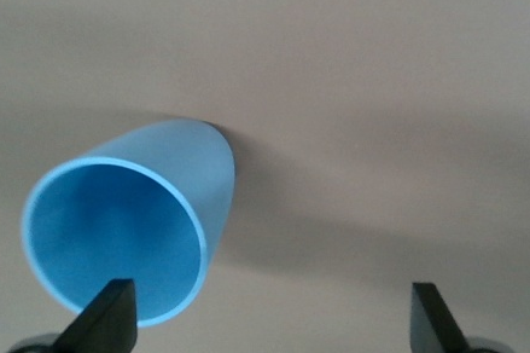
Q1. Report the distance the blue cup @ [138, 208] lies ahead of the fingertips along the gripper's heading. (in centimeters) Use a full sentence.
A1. Projected onto the approach axis, the distance from the fingertips to the blue cup @ [138, 208] comes to 10.1 centimeters.

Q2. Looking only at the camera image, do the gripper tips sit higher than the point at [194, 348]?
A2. Yes.

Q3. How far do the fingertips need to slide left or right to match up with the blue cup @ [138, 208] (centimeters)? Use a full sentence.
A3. Laterally, the blue cup @ [138, 208] lies away from the gripper tips by 8.4 centimeters left.

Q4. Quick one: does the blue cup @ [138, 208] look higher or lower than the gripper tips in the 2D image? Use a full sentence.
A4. The blue cup @ [138, 208] is higher in the 2D image.

